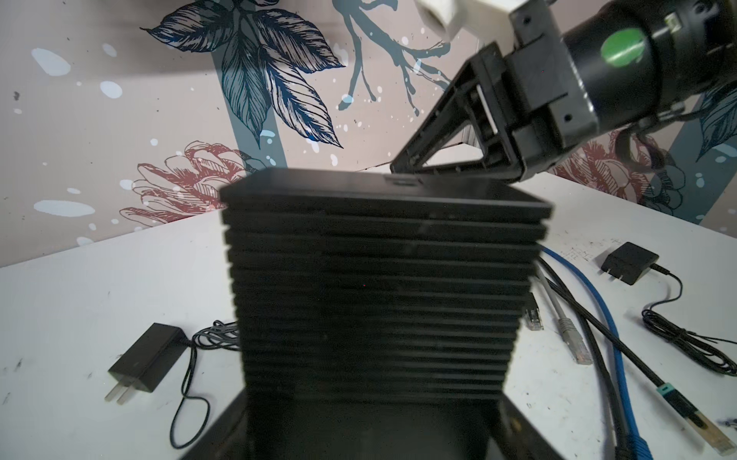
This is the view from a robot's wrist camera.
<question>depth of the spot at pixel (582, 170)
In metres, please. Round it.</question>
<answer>approx. 0.59 metres</answer>
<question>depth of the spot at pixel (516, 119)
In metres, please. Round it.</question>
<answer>approx. 0.13 metres</answer>
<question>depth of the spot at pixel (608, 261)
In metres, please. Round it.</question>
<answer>approx. 0.33 metres</answer>
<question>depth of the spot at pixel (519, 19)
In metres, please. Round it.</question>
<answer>approx. 0.12 metres</answer>
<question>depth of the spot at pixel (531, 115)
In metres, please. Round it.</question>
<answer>approx. 0.12 metres</answer>
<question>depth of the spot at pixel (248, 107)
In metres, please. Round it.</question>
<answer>approx. 0.50 metres</answer>
